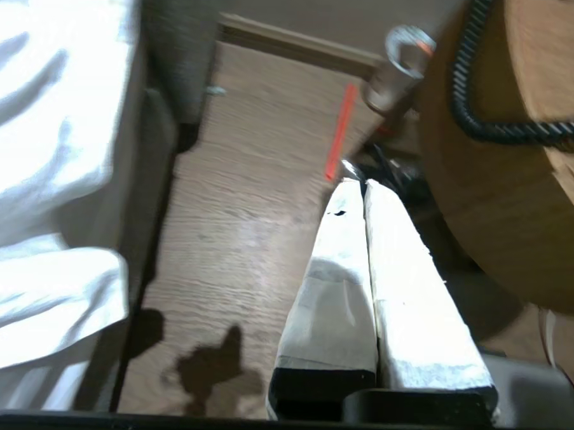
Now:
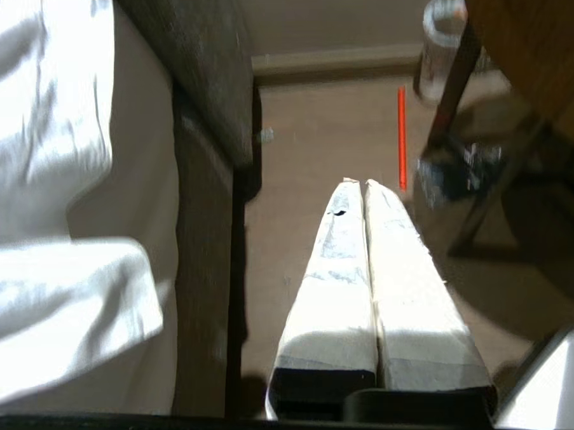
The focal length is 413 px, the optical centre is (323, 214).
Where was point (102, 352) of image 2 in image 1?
[77, 338]
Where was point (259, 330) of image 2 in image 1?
[167, 273]
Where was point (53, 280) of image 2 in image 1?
[58, 286]
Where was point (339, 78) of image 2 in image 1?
[300, 57]
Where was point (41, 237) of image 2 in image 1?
[34, 235]
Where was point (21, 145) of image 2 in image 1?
[42, 177]
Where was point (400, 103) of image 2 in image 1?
[347, 100]
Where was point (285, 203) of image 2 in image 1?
[218, 163]
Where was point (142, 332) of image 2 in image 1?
[108, 322]
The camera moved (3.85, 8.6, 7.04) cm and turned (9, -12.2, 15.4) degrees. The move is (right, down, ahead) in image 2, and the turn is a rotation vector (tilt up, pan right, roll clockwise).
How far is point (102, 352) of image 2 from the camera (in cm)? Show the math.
Match in image 1: (77, 338)
Lens distortion: small
With the camera's turn undone = (77, 338) rotated by (-9, 12.2, -15.4) degrees = (219, 447)
Disparity in x = 219 - 102 = 117 px
Pixels from centre = 219 - 323 = -104 px
Depth = (focal length * move right - pixels from centre * move ahead) / disparity = (413 * 3.85 - (-104) * 7.04) / 117 = (1590.05 - (-732.16)) / 117 = 2322.21 / 117 = 19.8 cm
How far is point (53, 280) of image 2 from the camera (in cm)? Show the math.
Match in image 1: (58, 286)
Lens distortion: small
With the camera's turn undone = (58, 286) rotated by (-9, 12.2, -15.4) degrees = (193, 398)
Disparity in x = 193 - 53 = 140 px
Pixels from centre = 193 - 323 = -130 px
Depth = (focal length * move right - pixels from centre * move ahead) / disparity = (413 * 3.85 - (-130) * 7.04) / 140 = (1590.05 - (-915.2)) / 140 = 2505.25 / 140 = 17.9 cm
